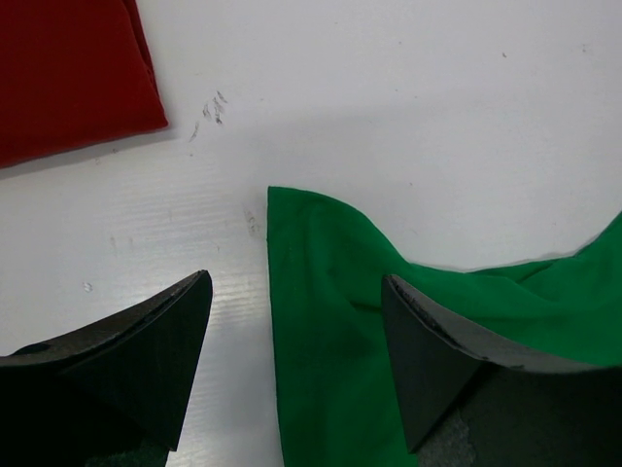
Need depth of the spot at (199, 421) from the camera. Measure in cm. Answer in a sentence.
The camera is 22.0 centimetres from the spot at (199, 421).
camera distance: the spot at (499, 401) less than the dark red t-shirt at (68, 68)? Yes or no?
yes
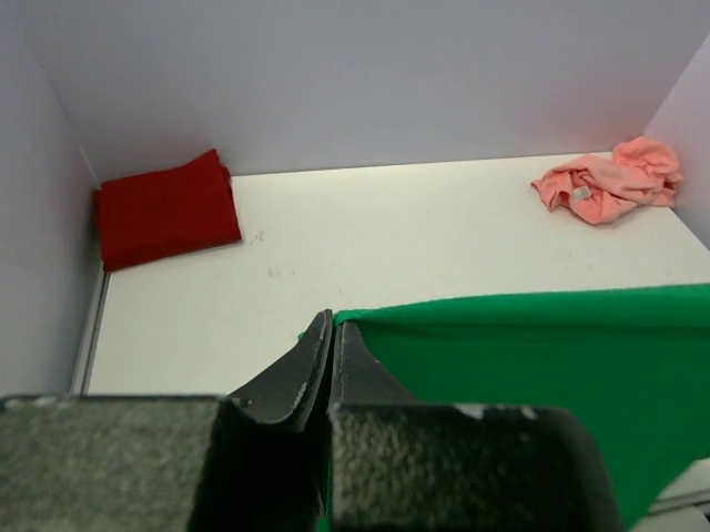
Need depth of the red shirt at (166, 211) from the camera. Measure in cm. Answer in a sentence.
The camera is 76.3 centimetres from the red shirt at (166, 211).
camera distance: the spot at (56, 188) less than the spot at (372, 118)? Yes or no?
yes
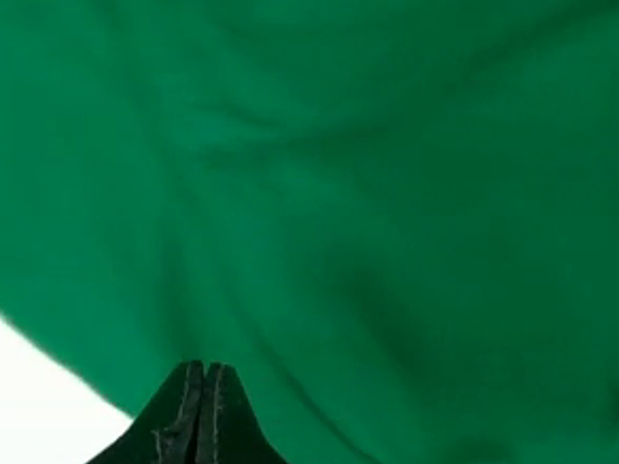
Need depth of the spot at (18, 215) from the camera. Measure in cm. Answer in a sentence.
The camera is 19.4 centimetres from the spot at (18, 215).
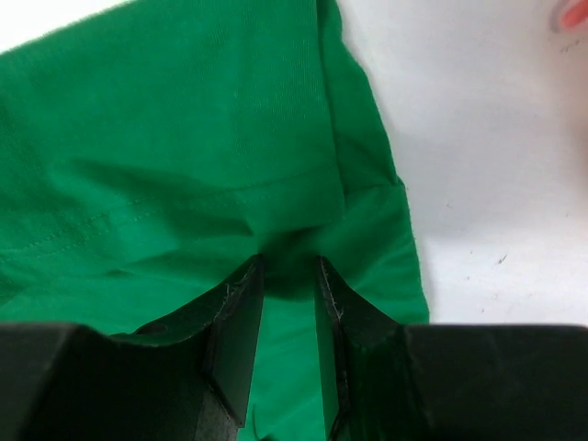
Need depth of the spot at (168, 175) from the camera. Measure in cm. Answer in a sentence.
The camera is 13.5 centimetres from the spot at (168, 175).
